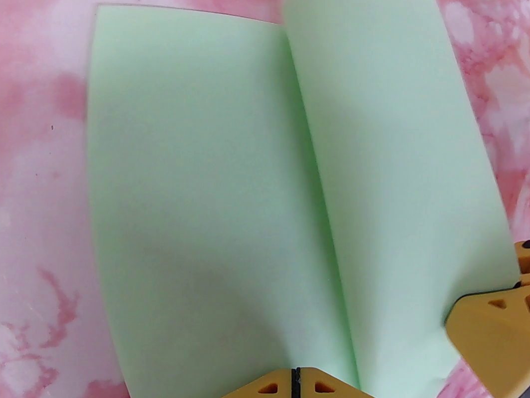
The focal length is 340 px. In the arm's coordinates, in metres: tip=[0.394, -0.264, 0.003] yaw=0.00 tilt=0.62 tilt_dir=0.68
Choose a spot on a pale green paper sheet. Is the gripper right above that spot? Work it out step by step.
Pale green paper sheet: pixel (421, 236)
Where the gripper would land: (276, 371)
Error right in the picture ≈ 0.030 m
Error up in the picture ≈ 0.042 m
Picture right, in the arm's axes = (cos(yaw), sin(yaw)) = (cos(0.00), sin(0.00)) = (1.000, 0.000)
Picture up, in the arm's axes = (-sin(yaw), cos(yaw)) = (0.000, 1.000)
Move = error right × picture right + error up × picture up = 0.030 × (1.000, 0.000) + 0.042 × (0.000, 1.000) = (0.030, 0.042) m
Target = tip + move = (0.394, -0.264) + (0.030, 0.042) = (0.424, -0.222) m
Length of the move = √(0.030² + 0.042²) = 0.052 m
Lined up (within 0.02 m)? 0.052 ≥ 0.02, so no
